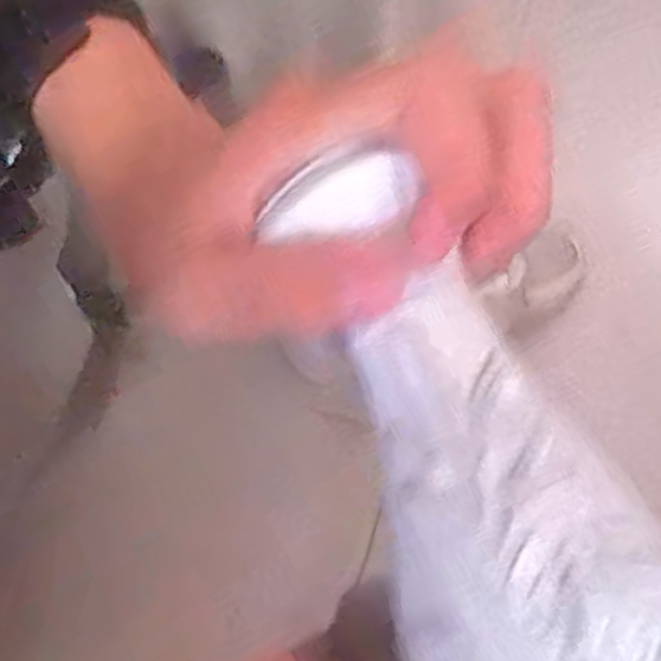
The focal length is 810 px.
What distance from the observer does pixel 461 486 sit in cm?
17.0

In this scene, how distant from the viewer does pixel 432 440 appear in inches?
7.02

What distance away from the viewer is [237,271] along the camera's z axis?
0.672 ft

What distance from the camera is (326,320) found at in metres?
0.191

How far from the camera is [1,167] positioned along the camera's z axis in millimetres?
283

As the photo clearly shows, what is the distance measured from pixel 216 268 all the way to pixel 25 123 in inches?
4.53

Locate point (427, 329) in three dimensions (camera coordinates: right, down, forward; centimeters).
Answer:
(2.3, 0.0, 19.1)

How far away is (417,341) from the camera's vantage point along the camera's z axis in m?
0.189

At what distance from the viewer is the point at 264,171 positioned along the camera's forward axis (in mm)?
207

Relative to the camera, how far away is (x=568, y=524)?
0.522 ft

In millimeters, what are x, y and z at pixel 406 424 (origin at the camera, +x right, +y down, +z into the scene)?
(18, 22, 185)

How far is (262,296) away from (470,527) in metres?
0.077

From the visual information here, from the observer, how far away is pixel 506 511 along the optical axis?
0.164m

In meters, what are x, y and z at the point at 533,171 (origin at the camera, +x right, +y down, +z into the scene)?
(0.049, -0.038, 0.198)
